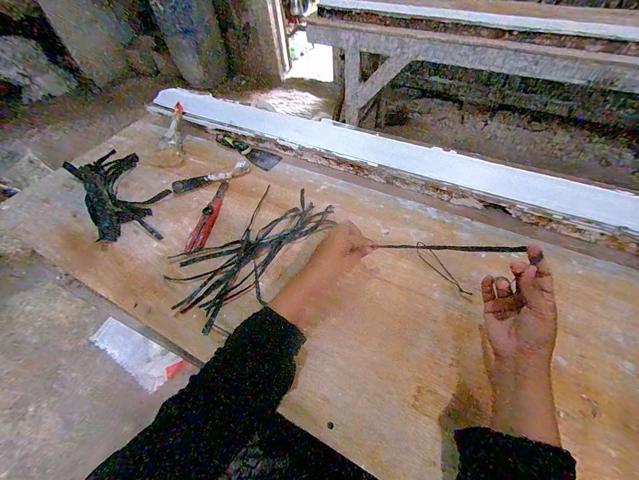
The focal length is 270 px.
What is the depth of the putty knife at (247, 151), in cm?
67.8
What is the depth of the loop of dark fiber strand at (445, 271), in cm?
46.0
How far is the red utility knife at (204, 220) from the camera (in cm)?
55.9
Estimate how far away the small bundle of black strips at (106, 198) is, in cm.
60.1
